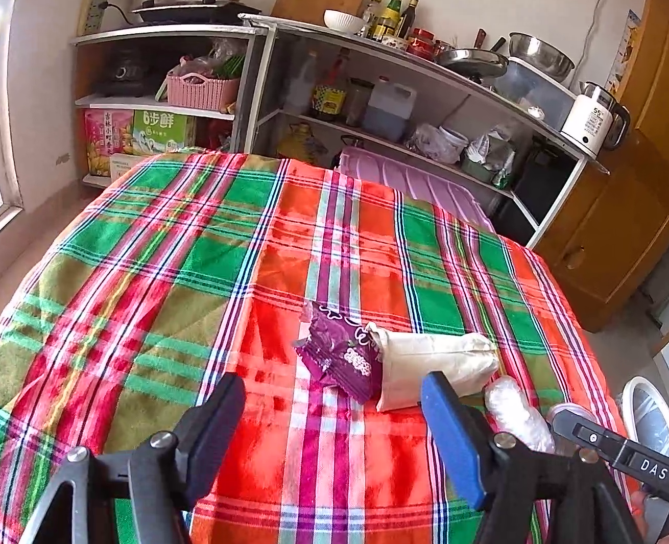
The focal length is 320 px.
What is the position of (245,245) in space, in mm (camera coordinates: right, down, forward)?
(-72, -22, 249)

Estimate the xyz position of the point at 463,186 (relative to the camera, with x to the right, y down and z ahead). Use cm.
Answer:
(55.0, -37.0, 122.9)

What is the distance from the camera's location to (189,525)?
9.5 centimetres

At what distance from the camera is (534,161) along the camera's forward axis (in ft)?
3.478

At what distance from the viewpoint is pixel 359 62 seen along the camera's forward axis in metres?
0.952

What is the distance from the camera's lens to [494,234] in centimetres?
38.5

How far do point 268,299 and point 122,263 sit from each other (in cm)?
11.5

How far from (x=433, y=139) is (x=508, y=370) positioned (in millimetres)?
1010

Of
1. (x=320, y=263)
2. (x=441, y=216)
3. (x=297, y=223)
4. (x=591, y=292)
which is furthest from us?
(x=591, y=292)

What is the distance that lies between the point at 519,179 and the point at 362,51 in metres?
0.819

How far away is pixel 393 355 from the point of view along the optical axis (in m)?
0.165

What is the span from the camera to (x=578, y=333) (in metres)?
0.306

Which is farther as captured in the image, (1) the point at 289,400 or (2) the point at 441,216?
(2) the point at 441,216

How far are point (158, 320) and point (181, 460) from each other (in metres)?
0.133

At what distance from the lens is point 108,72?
0.725m

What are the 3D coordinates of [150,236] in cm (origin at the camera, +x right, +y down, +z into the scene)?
(-15.0, -3.1, 22.5)

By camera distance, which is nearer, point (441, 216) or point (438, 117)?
point (441, 216)

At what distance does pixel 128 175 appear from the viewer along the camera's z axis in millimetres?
282

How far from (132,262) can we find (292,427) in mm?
163

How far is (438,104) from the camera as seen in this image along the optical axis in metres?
1.090

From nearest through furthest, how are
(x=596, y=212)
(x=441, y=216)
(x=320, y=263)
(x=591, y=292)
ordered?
(x=320, y=263) → (x=441, y=216) → (x=596, y=212) → (x=591, y=292)

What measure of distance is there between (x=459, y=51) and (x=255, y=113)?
24.34 inches

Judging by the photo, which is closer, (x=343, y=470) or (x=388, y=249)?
(x=343, y=470)
